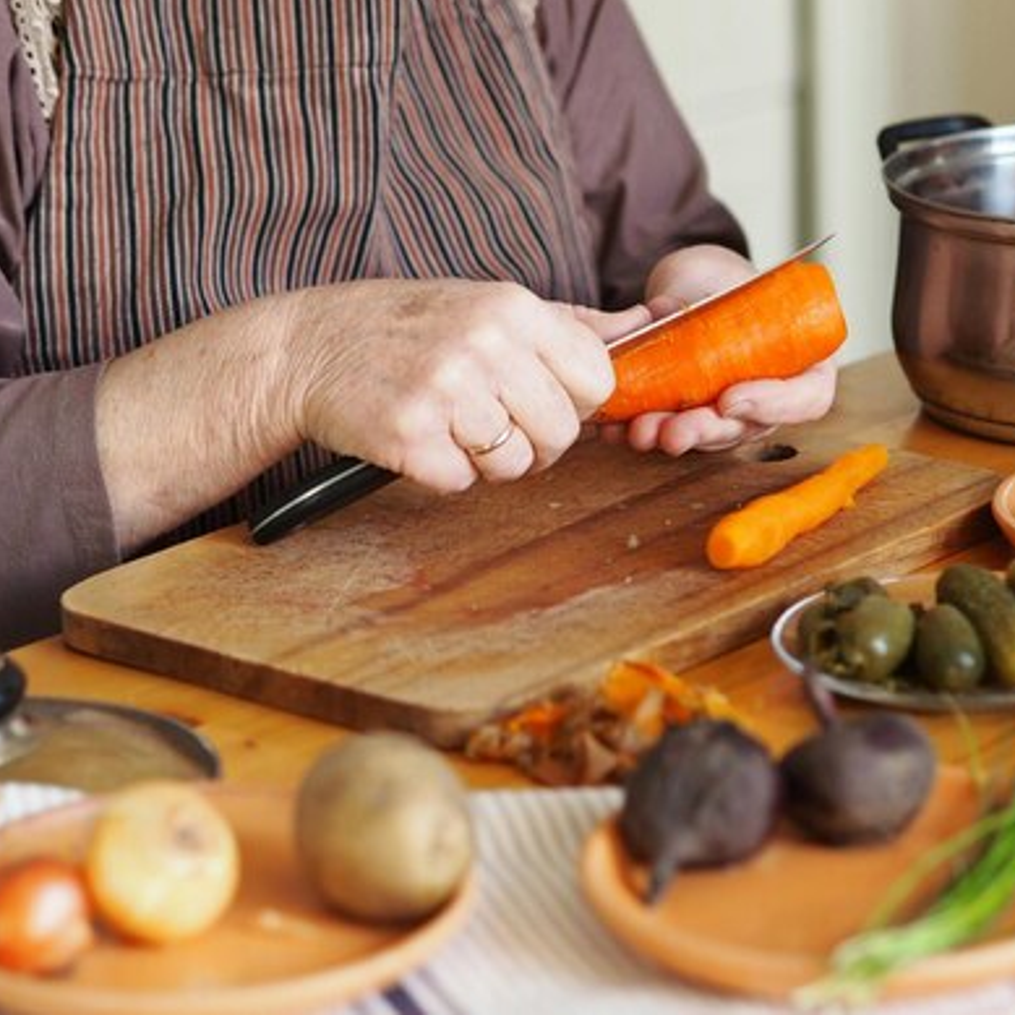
<question>the potato at <384, 828> how wide
[m]</question>
<answer>0.06 m</answer>
<question>How far does the potato at <384, 828> lie from the point of view of this shot in m?</question>
<answer>1.24 m</answer>
<question>Okay, and how long is the knife in m?</question>
<answer>0.28 m</answer>
<question>how big is the wooden cutting board lengthwise
[m]</question>
<answer>0.39 m</answer>
<question>Can you measure the knife at <371, 478> to the potato at <384, 828> in m?</question>
<answer>0.42 m</answer>
<question>Could you work out the distance between the ceramic plate at <838, 893> and the orange carrot at <729, 343> in m?</question>
<answer>0.50 m</answer>
